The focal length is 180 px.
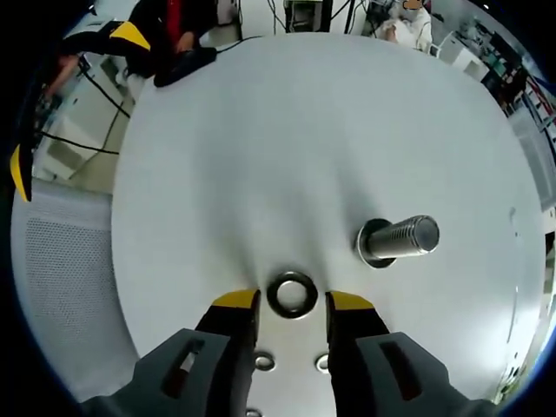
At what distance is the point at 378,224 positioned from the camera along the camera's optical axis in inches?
4.69

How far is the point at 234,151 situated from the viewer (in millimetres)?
154

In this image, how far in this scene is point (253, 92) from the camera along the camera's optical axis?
6.84 inches

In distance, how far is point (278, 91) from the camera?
17.3 cm

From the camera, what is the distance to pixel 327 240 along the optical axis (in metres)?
0.133

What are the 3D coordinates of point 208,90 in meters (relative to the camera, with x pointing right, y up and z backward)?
(-0.094, 0.151, -0.180)

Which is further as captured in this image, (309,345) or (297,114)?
(297,114)

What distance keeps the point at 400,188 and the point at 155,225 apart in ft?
0.736

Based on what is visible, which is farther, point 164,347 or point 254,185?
point 254,185

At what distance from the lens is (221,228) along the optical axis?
137 mm

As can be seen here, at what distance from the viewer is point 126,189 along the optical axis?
0.493ft

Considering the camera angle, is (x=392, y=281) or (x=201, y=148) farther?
(x=201, y=148)

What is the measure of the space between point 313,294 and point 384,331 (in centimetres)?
6.8

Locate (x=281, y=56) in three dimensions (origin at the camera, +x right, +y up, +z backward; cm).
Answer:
(-0.5, 22.6, -19.6)

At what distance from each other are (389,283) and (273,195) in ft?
0.386

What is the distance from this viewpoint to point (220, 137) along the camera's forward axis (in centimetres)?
15.8

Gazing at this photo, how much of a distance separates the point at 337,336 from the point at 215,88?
0.264m

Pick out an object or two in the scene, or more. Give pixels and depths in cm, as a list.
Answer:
- dark metal large washer (291, 294): 12.3 cm
- white desk (261, 130): 15.8 cm
- silver large upright bolt (400, 237): 7.7 cm
